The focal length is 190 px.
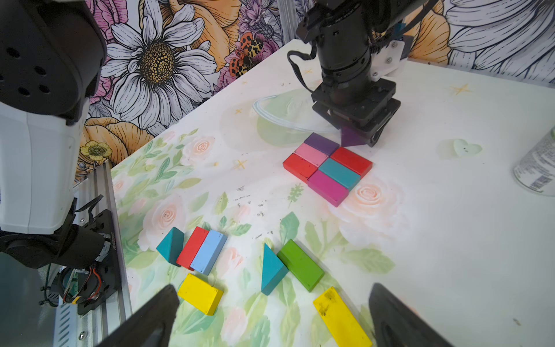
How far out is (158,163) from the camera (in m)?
0.490

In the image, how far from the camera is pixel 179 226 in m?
0.361

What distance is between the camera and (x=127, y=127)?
1.851 feet

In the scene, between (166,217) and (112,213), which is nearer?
(166,217)

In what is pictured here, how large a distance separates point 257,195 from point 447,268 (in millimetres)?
267

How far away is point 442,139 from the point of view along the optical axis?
1.003 feet

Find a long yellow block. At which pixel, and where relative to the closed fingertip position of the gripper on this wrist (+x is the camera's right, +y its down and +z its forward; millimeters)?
(340, 318), offset (73, 87, 114)

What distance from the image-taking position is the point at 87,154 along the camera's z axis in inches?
21.49

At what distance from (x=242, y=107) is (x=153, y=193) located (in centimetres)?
29.1

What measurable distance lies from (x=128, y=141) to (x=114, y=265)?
1.234 feet

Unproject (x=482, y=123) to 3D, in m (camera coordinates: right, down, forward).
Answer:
(0.327, -0.084, 0.301)

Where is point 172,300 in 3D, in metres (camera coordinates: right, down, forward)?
(-0.046, 0.051, 0.089)

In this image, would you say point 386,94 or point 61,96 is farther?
point 386,94

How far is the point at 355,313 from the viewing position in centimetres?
22.0

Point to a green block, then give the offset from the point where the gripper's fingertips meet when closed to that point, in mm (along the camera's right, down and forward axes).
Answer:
[300, 264], offset (35, 49, 156)

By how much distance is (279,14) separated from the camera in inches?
25.27

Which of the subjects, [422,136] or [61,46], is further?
[422,136]

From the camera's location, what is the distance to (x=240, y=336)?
0.788 feet

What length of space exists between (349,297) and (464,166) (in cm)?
23.8

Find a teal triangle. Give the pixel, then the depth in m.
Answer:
[270, 270], 0.243 m
